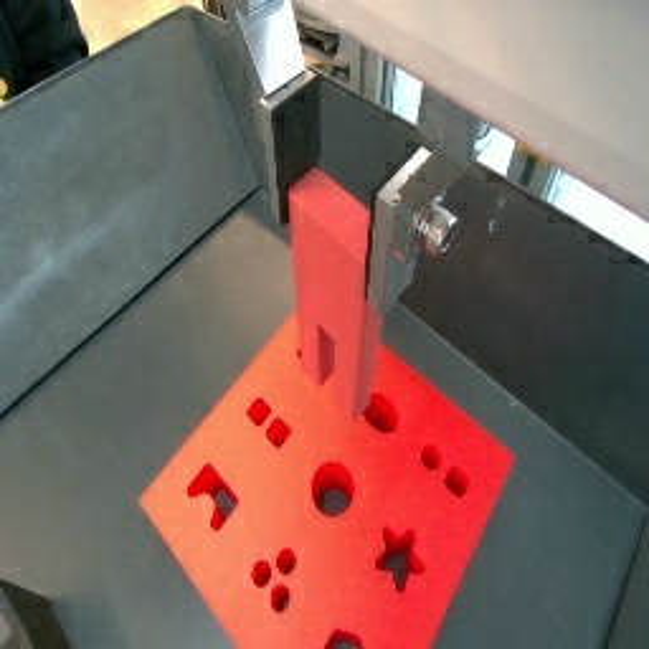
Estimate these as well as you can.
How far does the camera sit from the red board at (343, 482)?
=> 355 mm
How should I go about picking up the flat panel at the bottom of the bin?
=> Grip it by an outer edge or use one of its openings, and lift it slowly so it doesn't bump the bin walls.
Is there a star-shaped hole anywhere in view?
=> Yes, there is one.
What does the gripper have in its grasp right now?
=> It is holding a long red block with a notch cut into its lower end.
